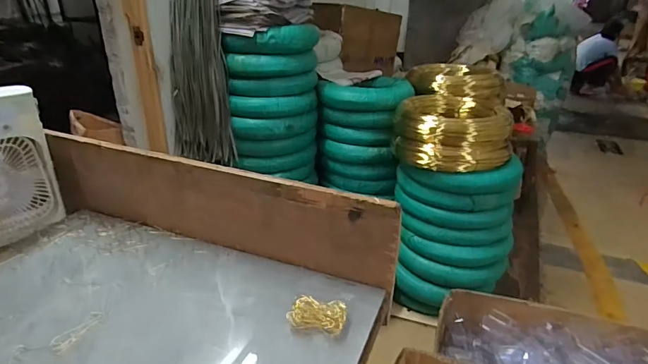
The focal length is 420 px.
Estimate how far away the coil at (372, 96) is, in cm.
186.2
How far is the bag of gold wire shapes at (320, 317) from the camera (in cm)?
55.7
